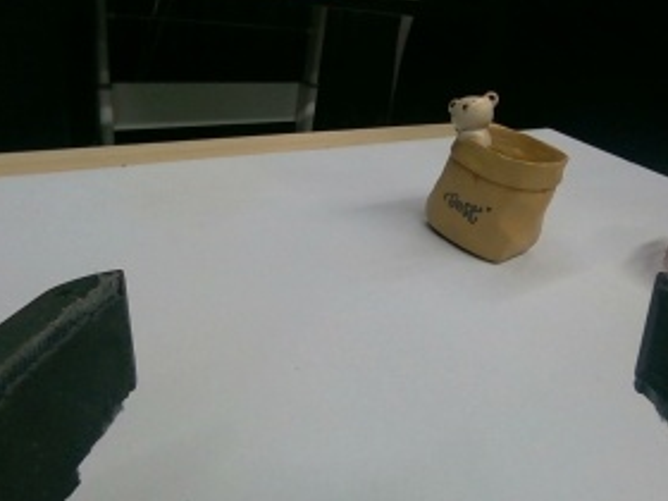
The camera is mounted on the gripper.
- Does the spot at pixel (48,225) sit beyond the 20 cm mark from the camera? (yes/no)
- yes
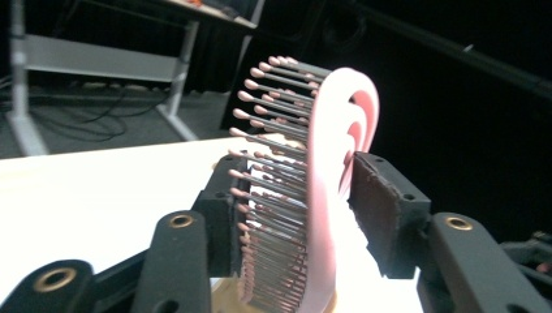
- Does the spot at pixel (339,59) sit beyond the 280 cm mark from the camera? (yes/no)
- no
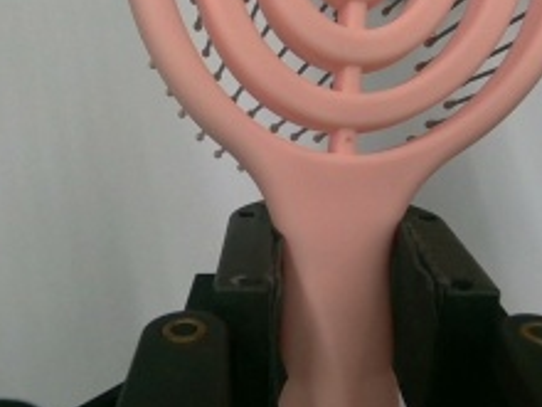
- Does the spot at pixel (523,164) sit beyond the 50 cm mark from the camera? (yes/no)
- no
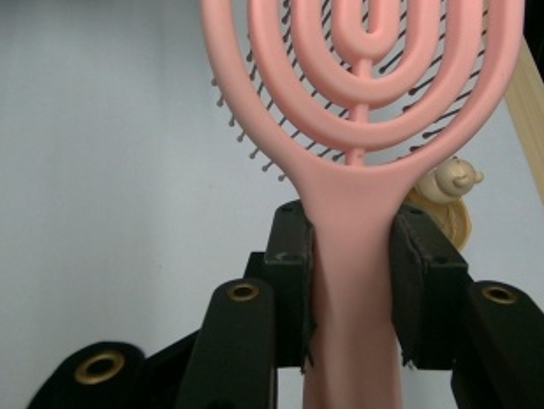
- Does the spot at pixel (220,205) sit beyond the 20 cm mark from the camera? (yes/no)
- yes
